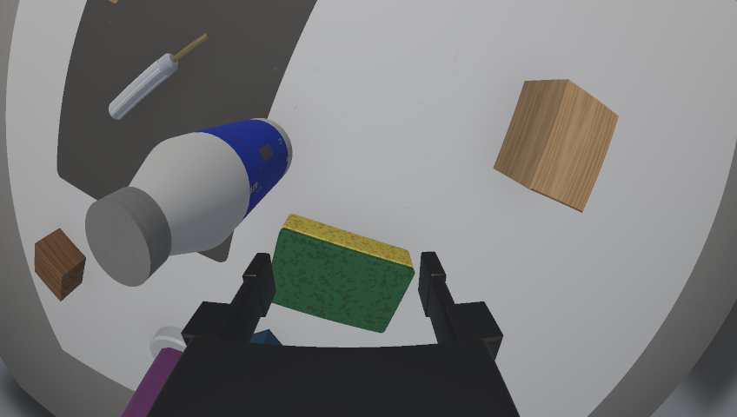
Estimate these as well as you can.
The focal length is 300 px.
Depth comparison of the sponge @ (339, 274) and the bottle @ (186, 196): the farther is the sponge.
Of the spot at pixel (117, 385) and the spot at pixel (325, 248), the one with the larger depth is the spot at pixel (117, 385).
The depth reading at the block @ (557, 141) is 16 cm.
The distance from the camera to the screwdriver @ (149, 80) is 17 cm.
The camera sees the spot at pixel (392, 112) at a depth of 21 cm.
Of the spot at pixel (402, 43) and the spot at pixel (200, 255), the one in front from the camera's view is the spot at pixel (402, 43).
